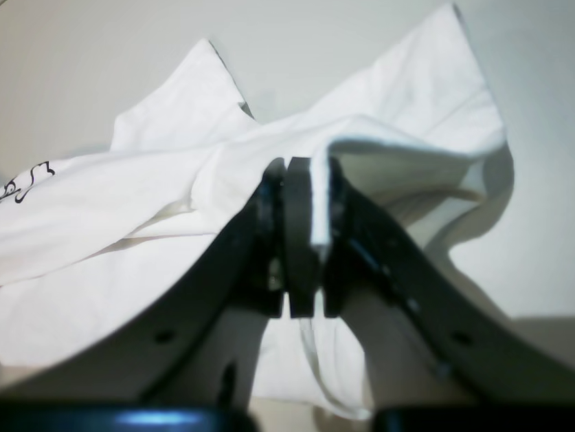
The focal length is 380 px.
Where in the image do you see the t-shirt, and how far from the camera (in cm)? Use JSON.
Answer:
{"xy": [102, 196], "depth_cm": 29.3}

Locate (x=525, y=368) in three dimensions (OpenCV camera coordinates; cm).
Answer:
(3.3, 2.1, 5.0)

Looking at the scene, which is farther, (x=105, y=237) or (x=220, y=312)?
(x=105, y=237)

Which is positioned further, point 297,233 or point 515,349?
point 297,233

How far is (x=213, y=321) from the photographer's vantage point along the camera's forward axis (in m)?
0.064

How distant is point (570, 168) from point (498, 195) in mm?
33

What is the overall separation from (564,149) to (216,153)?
7.36 inches

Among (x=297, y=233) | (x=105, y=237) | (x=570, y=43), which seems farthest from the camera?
(x=105, y=237)

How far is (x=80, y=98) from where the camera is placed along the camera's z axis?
354mm

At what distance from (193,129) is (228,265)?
0.219 metres

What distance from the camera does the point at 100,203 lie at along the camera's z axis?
0.964ft

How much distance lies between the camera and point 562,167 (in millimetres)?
158

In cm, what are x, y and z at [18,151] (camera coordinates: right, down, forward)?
(-25.4, -6.2, 39.0)

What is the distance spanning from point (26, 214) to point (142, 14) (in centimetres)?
18.8

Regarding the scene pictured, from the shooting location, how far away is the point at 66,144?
35.1 centimetres

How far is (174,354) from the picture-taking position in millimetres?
57

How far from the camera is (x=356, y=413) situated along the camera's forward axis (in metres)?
0.186

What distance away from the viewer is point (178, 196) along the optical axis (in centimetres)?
26.0
